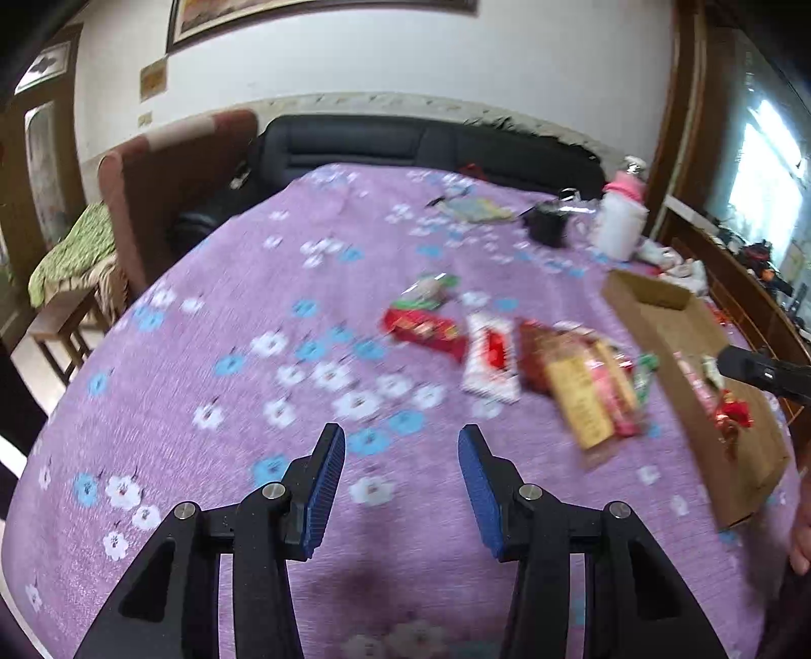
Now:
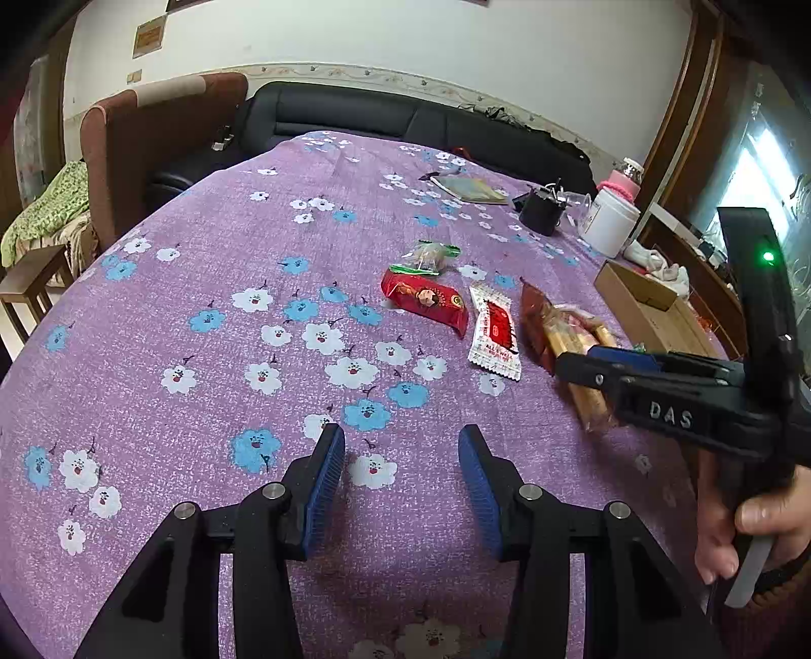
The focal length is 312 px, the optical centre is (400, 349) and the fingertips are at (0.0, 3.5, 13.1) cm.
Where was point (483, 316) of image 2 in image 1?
[481, 342]
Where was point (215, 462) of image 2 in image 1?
[239, 484]
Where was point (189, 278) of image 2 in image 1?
[212, 327]
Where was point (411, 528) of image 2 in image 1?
[406, 539]
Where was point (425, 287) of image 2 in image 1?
[423, 320]
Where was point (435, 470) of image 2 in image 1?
[430, 488]
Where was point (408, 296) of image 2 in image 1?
[408, 331]
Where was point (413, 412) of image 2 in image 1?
[412, 437]
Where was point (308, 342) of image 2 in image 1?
[318, 379]
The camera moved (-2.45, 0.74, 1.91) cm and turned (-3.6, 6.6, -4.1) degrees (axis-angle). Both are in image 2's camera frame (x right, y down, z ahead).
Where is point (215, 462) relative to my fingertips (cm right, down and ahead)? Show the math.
Same point in image 1: (239, 484)
Lens distortion: too large to triangulate
Depth ≈ 11.5 cm
Right of the camera ≈ -8.3 cm
Down from the camera ≈ 5.0 cm
Offset = (right, down, depth) - fingertips = (-8.3, 5.0, 11.5) - (0.0, 3.5, 13.1) = (-8.3, 1.5, -1.6) cm
Would closing now pinch that exact spot? no
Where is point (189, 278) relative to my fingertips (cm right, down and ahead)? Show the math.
Same point in image 1: (212, 327)
Lens distortion: too large to triangulate
Depth ≈ 18.0 cm
Right of the camera ≈ -15.0 cm
Down from the camera ≈ -5.0 cm
Offset = (right, down, depth) - fingertips = (-15.0, -5.0, 18.0) - (0.0, 3.5, 13.1) = (-15.0, -8.5, 4.9) cm
Would closing now pinch that exact spot? no
